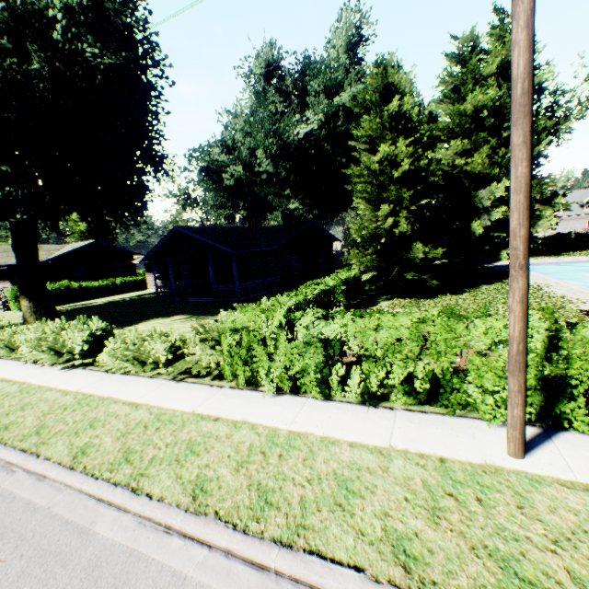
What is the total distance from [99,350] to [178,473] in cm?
766

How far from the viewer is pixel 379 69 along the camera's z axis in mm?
13906

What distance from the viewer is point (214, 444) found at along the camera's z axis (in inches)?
199

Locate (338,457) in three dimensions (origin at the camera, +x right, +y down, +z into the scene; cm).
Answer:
(66, 247, 445)

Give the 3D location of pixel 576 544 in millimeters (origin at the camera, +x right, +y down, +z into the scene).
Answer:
(2810, 2489, 2934)

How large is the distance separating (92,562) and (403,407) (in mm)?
5009

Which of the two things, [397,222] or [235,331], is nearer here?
[235,331]

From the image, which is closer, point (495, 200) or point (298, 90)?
point (495, 200)

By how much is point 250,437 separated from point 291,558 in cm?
222

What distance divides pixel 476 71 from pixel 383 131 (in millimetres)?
24495

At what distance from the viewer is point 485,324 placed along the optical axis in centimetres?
505

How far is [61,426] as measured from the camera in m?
6.13

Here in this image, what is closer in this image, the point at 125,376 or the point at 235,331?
the point at 235,331

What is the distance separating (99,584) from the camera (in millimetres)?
3098

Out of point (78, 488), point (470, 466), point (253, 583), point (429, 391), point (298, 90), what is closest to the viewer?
point (253, 583)

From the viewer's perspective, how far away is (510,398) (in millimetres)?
4031

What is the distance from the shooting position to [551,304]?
11969 mm

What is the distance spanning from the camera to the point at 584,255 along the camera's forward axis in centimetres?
2792

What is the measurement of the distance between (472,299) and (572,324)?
1054 cm

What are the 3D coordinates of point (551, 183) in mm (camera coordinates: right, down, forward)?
(25316, -10914, 28984)

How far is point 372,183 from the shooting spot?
15.2 metres

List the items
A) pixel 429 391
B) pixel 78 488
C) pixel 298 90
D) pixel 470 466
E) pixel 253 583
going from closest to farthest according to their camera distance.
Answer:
pixel 253 583 < pixel 470 466 < pixel 78 488 < pixel 429 391 < pixel 298 90

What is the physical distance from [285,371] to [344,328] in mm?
1549
